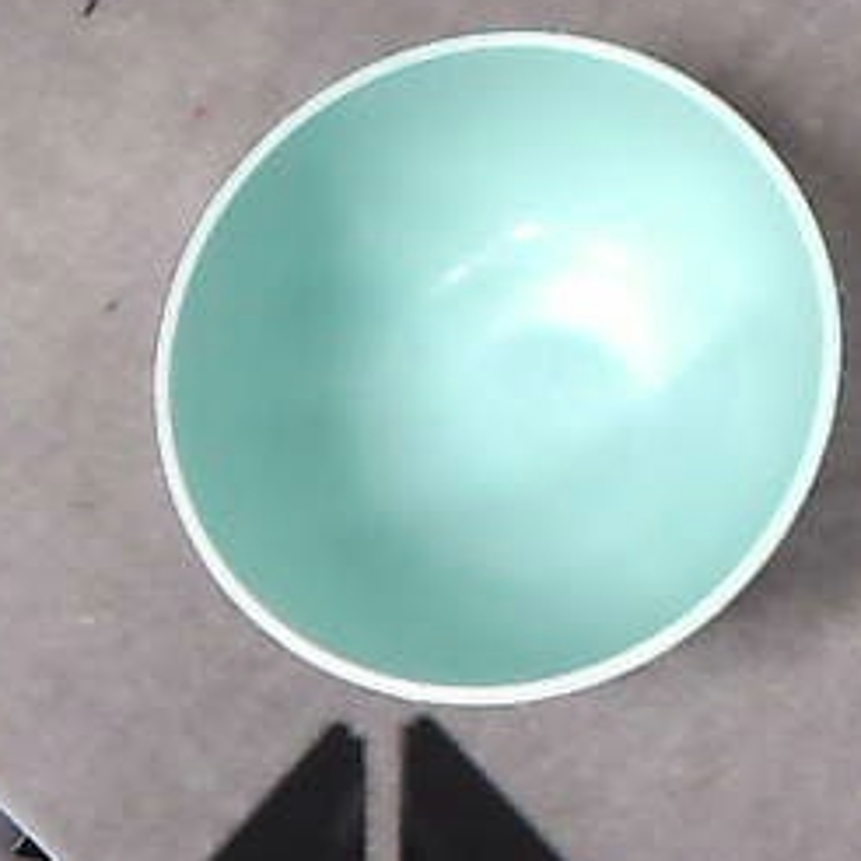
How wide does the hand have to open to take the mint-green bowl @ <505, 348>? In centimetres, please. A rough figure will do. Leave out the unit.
12
